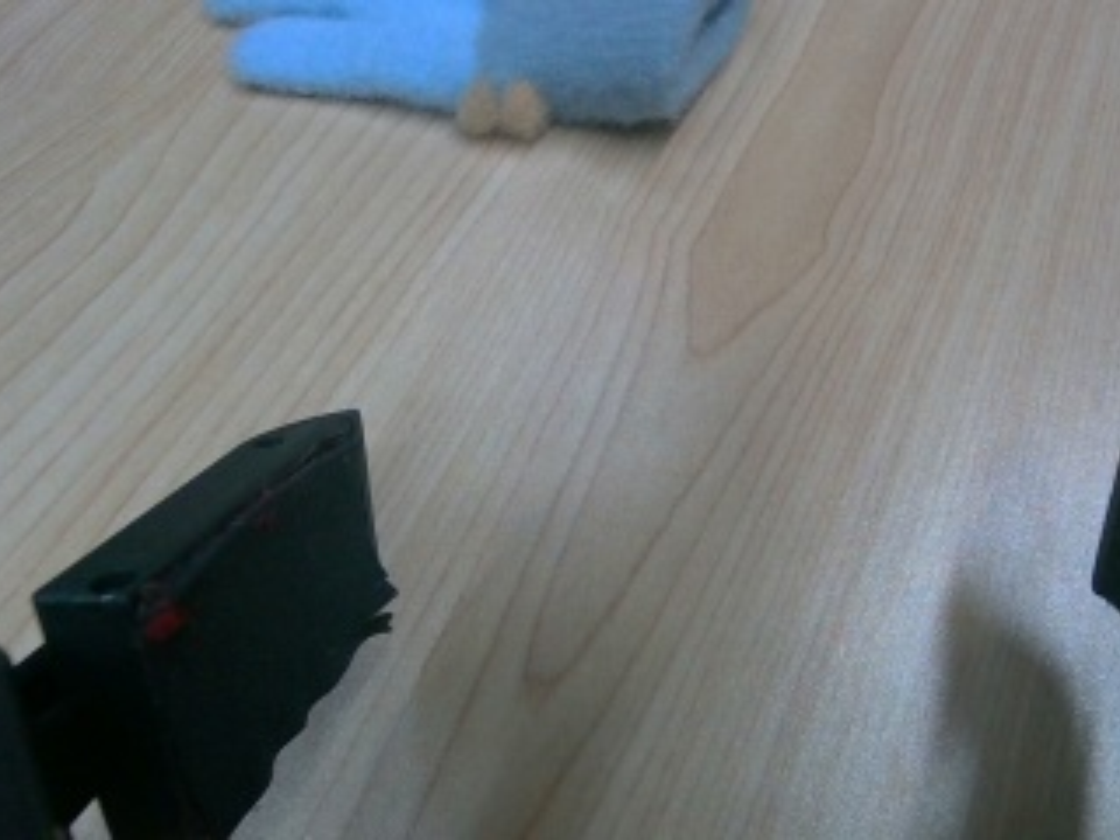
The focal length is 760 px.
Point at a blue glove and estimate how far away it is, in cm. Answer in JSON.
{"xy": [610, 61], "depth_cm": 14.3}
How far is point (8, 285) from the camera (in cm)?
14.1
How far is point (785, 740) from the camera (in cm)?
9.8
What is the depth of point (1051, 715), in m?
0.099
